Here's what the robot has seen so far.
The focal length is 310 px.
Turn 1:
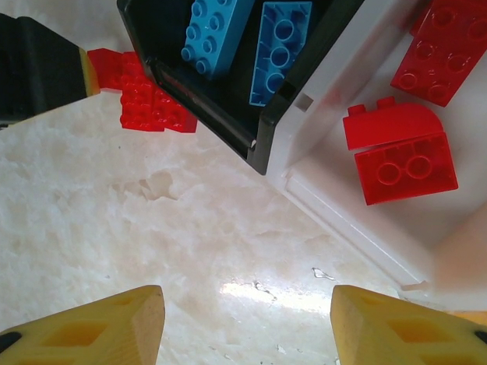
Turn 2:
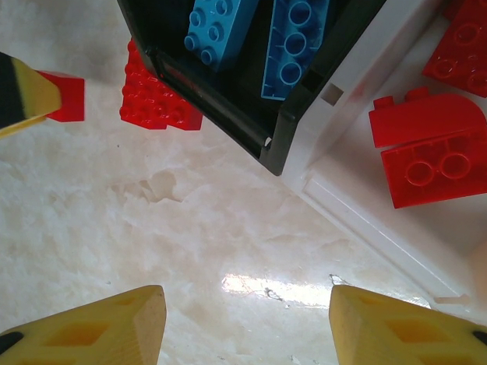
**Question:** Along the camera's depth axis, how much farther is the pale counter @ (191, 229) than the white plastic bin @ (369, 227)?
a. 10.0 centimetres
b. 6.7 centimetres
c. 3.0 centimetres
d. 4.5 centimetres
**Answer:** a.

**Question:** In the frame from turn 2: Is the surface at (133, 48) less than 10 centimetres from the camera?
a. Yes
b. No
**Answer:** b.

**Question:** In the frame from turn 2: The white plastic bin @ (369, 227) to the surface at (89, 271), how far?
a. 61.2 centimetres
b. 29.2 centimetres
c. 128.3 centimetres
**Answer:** b.

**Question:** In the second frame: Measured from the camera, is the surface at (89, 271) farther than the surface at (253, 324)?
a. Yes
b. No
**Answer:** a.

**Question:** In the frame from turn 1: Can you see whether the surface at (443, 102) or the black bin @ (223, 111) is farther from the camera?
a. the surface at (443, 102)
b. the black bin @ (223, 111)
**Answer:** b.

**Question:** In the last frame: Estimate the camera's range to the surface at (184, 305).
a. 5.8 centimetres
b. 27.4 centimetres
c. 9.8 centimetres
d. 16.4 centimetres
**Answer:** b.

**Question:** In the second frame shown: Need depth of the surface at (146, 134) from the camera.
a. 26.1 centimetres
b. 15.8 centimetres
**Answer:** a.

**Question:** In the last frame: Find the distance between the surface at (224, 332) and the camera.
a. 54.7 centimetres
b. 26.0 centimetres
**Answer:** b.

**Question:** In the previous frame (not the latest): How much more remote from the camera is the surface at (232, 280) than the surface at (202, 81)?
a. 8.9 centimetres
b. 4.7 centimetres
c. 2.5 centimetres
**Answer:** b.

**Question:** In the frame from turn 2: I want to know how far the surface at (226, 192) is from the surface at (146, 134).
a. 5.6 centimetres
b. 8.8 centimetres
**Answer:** b.

